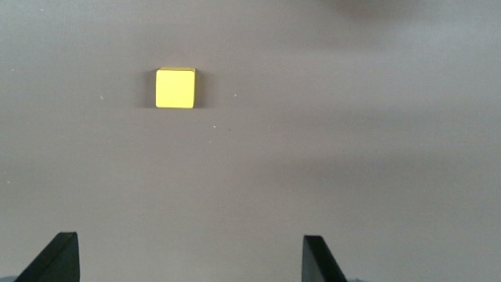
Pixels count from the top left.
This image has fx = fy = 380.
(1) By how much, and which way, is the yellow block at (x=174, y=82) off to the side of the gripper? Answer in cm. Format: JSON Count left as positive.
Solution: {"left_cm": 5}
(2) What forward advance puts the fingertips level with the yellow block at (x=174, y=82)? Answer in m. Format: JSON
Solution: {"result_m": 0.35}
